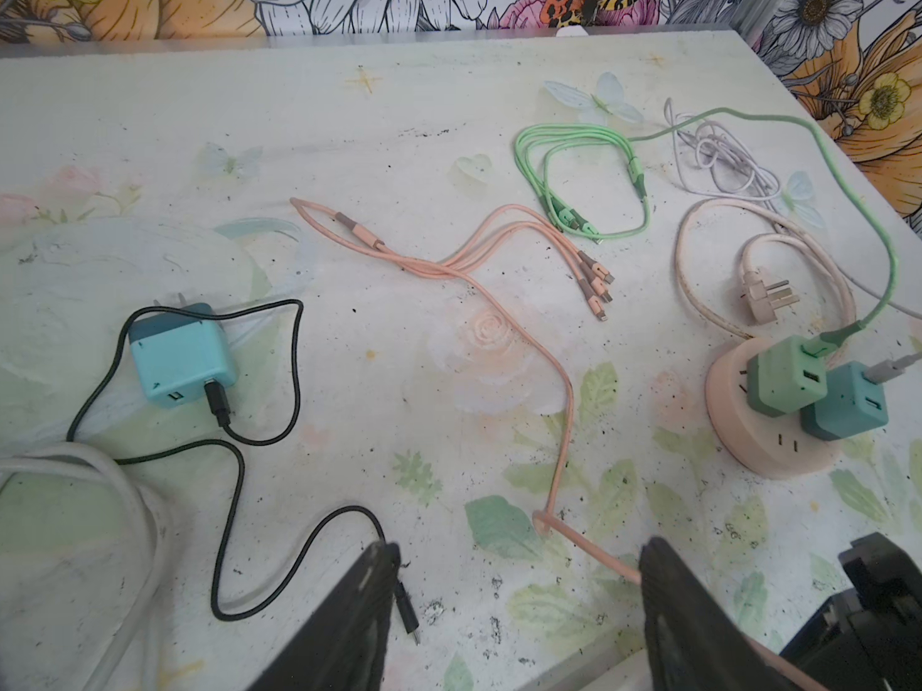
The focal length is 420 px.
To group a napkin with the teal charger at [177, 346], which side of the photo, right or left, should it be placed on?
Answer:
Left.
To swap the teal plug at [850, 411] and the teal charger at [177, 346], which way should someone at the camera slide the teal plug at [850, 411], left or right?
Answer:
Left.
